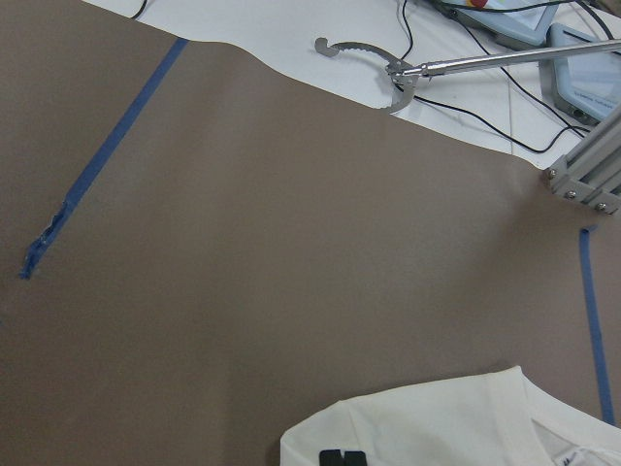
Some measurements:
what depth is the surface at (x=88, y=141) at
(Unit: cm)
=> 32.8
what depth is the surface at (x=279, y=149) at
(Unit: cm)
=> 37.0
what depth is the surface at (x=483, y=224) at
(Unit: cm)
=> 38.4
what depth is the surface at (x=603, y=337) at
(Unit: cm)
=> 35.3
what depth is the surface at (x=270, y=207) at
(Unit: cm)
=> 33.8
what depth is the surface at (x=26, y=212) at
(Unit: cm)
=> 28.8
